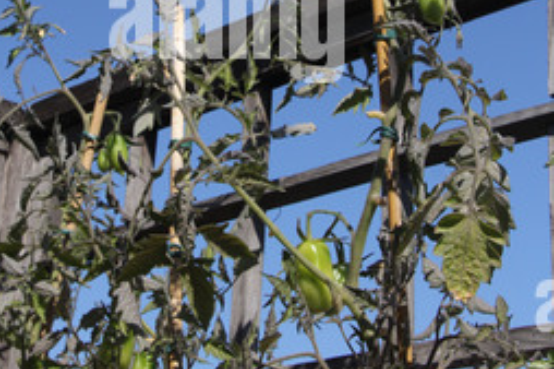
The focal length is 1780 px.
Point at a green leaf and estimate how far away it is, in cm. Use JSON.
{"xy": [467, 250], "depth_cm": 141.9}
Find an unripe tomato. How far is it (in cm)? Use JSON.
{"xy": [310, 280], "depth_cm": 152.8}
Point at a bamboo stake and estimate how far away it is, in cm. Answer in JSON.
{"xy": [393, 169], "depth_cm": 153.8}
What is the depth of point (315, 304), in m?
1.531
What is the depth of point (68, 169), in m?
2.072
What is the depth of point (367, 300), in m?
1.502
